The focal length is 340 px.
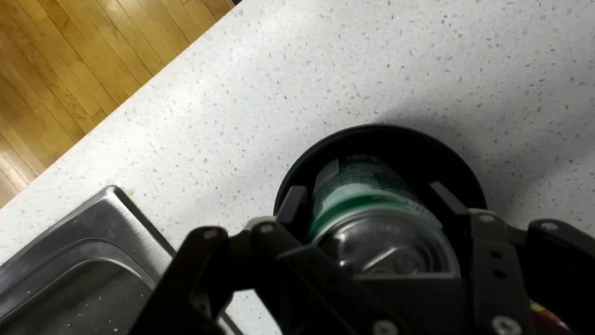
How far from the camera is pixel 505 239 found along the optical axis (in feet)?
0.371

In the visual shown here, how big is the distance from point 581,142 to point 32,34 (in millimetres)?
1581

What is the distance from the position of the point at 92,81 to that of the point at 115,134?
1.170 m

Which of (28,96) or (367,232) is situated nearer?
(367,232)

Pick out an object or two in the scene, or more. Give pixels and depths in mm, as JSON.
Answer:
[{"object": "can", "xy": [376, 218], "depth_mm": 121}, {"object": "counter", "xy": [260, 107], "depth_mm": 247}]

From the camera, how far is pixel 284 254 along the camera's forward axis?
100 millimetres

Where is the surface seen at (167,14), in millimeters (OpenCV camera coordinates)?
(-442, -512, 1138)

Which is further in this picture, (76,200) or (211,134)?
(76,200)

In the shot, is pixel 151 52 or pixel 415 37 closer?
pixel 415 37

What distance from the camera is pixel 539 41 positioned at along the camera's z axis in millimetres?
213

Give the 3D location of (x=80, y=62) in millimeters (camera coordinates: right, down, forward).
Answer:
(-784, -378, 1219)

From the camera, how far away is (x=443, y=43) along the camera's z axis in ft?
0.726

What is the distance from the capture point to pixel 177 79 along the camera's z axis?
0.250 m

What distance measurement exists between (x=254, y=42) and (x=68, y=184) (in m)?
0.197

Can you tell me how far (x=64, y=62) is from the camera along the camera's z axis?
122.7cm

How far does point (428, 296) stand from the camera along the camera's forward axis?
91 millimetres

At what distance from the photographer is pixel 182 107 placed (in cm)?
25.5

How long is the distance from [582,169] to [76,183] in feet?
1.245
